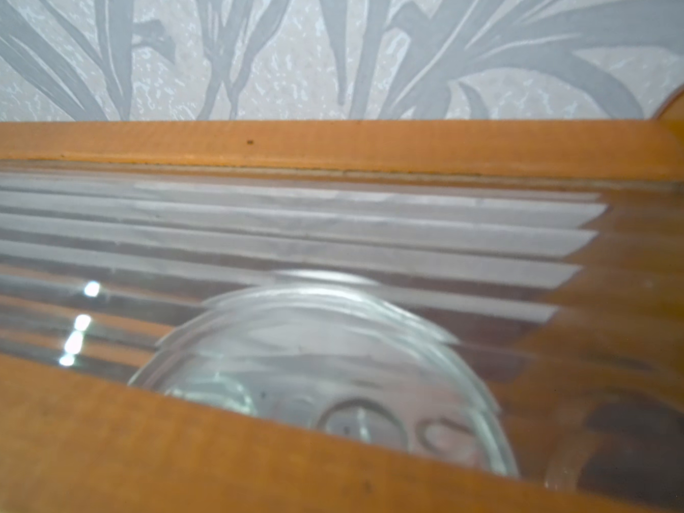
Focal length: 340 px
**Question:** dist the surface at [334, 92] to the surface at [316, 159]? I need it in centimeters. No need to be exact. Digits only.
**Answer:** 29

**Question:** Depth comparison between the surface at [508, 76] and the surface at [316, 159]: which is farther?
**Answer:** surface at [508, 76]

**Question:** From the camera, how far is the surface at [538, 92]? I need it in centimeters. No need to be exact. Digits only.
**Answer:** 33

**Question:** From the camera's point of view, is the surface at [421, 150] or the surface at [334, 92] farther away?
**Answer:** surface at [334, 92]

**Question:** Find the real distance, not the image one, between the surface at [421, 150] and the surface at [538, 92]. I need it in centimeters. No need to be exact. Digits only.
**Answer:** 30

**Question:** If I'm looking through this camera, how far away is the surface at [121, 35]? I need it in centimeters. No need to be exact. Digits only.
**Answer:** 34

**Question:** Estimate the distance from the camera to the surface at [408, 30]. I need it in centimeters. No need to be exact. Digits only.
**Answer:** 31

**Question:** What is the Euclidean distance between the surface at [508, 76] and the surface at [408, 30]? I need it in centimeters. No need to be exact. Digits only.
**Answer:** 10

